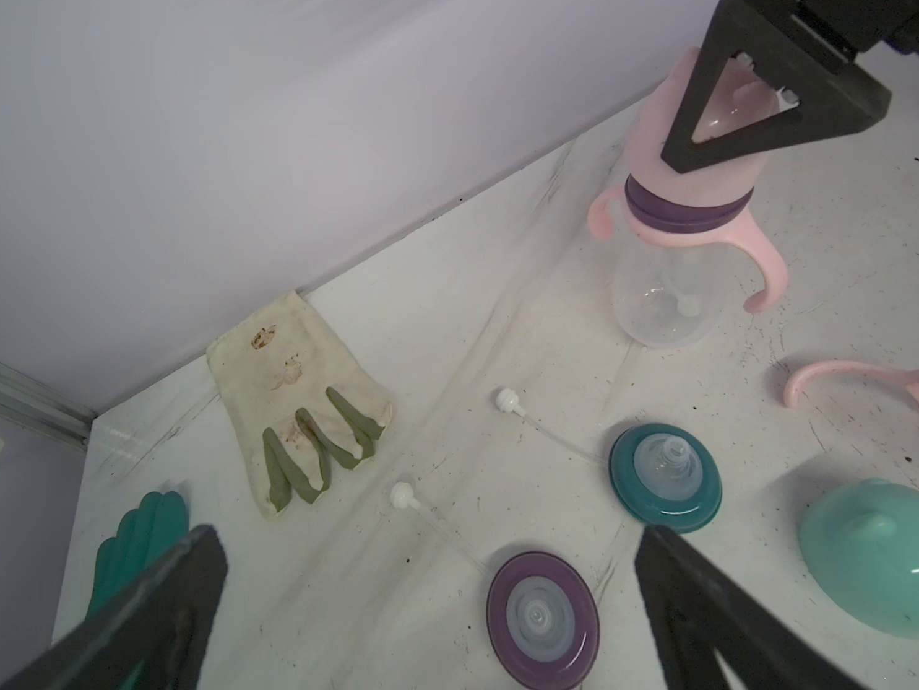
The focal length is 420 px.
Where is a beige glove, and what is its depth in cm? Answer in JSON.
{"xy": [308, 409], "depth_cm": 41.3}
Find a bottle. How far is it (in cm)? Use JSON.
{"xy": [688, 213], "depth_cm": 23.7}
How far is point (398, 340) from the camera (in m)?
0.438
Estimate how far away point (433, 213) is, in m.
0.561
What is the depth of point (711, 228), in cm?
24.1
